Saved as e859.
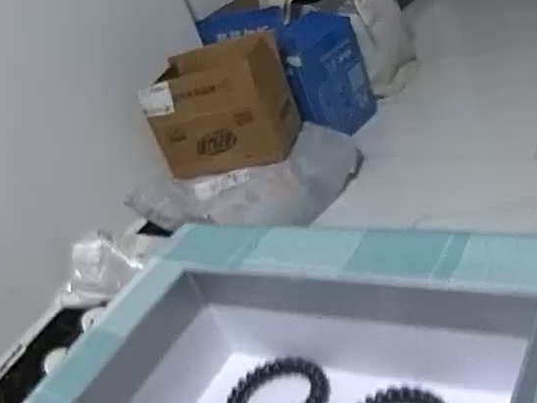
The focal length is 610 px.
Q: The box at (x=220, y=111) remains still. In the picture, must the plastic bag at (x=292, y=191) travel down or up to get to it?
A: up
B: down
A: A
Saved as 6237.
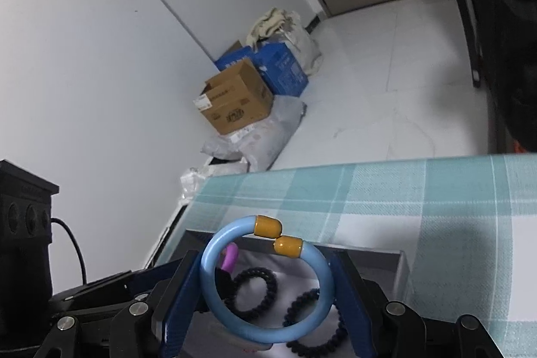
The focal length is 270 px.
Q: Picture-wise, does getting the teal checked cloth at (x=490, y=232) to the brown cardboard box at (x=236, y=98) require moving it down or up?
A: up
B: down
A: A
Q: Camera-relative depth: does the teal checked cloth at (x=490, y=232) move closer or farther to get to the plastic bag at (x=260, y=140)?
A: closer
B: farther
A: B
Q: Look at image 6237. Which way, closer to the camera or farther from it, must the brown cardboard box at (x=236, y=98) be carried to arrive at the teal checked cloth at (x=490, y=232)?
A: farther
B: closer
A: B
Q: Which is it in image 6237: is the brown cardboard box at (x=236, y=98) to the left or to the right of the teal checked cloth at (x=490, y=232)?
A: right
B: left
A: B
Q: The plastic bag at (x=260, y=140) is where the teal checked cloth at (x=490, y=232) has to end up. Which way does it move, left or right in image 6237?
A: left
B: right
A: A
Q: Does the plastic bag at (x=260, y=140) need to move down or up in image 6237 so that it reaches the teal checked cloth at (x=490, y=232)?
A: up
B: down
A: B
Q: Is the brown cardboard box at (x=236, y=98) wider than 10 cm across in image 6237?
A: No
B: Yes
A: B
